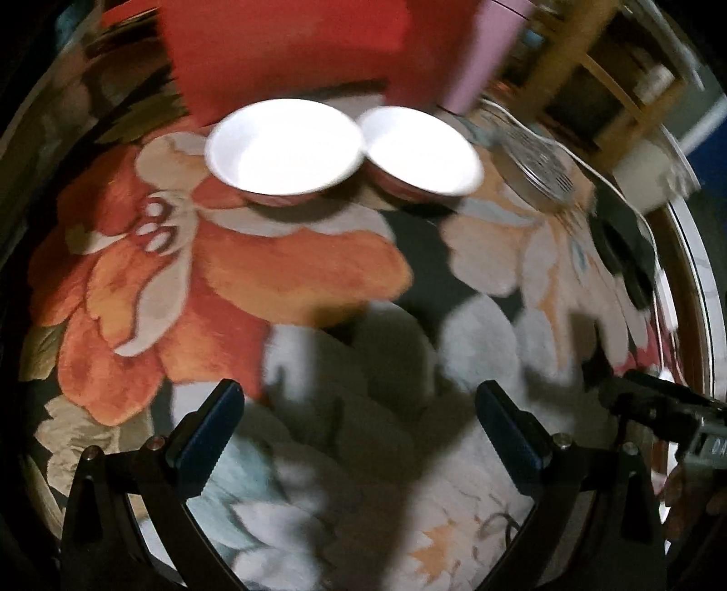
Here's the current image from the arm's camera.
I'd like the distance from the camera to the point at 471,174. Roughly is fine.
21 centimeters
Need to know the nearer one: the point at 582,402 or the point at 546,114.
the point at 582,402
Can you tell how far the point at 292,179 is from the camera? Roughly is fine.
20 centimeters
Please give distance of the point at 546,114 from the point at 263,458. Roughly is fine.
80 centimeters
Estimate the real-world distance between the point at 582,402 and the point at 547,406. Roughly is fine.
6 centimeters
How far back from the lens is the point at 547,406? Roughly is fine.
21 centimeters
